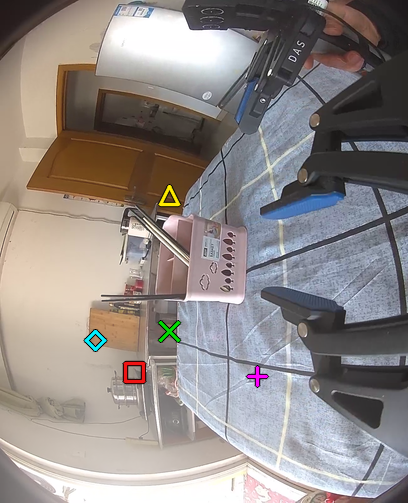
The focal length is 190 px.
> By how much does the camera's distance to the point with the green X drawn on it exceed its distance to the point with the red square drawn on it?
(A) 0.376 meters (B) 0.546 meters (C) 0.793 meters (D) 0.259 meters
(D)
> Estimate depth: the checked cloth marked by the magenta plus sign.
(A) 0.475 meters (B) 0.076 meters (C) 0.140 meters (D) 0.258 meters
(D)
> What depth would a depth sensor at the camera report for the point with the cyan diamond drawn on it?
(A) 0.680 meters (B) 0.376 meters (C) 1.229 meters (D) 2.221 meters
(C)
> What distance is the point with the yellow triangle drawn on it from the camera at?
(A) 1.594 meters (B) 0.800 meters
(A)
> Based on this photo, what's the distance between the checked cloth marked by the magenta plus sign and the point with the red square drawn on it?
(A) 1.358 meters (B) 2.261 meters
(A)
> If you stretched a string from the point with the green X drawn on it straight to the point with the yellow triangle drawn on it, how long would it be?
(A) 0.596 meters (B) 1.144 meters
(B)
